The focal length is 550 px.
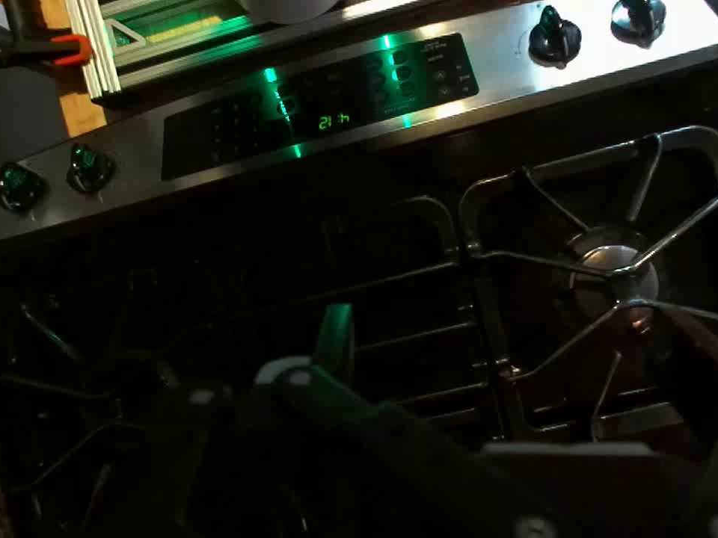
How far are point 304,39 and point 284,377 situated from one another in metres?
0.466

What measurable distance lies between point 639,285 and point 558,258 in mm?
69

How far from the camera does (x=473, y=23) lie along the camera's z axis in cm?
47.2

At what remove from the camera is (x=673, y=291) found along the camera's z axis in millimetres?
459

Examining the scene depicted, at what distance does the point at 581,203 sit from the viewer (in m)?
0.467

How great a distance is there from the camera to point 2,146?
0.578 meters

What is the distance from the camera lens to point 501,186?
0.470 metres

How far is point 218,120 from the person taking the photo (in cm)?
51.6

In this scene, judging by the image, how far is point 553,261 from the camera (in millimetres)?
451

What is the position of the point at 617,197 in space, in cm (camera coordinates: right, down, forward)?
(22.2, -6.1, 45.7)

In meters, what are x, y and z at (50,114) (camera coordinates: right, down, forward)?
(-0.304, -0.153, 0.566)

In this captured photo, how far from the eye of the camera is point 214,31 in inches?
20.68

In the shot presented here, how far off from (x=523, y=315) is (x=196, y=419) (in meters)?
0.408

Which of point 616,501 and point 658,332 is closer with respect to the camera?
point 616,501

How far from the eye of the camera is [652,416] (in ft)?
1.444

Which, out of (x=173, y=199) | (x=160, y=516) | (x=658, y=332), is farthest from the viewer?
(x=173, y=199)

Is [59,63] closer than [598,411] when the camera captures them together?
No

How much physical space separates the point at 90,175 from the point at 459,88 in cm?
35.3

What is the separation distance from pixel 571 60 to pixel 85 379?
1.781 ft

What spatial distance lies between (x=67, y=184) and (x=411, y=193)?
33.5 cm

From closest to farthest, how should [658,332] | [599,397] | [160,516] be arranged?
[160,516]
[658,332]
[599,397]

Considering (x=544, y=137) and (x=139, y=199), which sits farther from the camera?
(x=139, y=199)

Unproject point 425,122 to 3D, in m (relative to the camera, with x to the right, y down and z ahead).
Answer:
(0.058, -0.127, 0.472)
